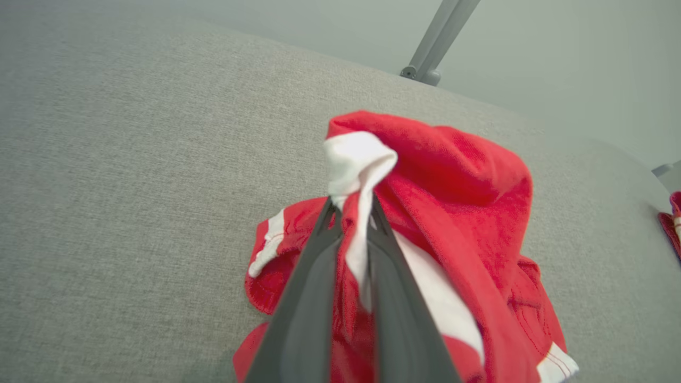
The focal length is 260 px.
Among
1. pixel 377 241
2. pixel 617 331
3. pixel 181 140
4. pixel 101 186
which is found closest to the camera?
pixel 377 241

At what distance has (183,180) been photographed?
0.593 ft

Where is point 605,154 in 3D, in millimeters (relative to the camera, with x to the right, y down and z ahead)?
(447, -48, 417)

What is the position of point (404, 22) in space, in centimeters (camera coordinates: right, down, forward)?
(14.0, -34.6, 55.2)

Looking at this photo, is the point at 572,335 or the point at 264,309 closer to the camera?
the point at 264,309

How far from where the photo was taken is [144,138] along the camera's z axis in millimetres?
190

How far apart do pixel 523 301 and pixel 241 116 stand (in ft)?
0.892

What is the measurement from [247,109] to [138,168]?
0.317 feet

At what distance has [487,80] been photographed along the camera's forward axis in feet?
2.168

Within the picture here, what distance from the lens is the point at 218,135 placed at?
208 mm

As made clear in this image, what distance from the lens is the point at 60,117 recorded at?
0.598 ft

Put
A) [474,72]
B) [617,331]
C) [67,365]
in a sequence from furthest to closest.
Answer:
[474,72]
[617,331]
[67,365]

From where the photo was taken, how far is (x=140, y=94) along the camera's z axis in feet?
0.691

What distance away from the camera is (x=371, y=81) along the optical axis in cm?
32.4

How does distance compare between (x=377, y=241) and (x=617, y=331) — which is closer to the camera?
(x=377, y=241)

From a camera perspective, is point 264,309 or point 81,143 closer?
point 264,309

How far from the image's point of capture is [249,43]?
30.1cm

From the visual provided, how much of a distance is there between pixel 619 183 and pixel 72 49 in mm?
691

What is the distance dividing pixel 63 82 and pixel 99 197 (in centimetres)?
12.4

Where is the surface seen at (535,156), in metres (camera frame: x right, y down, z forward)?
(0.253, -0.035, 0.330)

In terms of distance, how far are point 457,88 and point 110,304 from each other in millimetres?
774

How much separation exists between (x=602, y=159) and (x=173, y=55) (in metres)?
0.611

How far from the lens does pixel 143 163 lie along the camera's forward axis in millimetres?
179
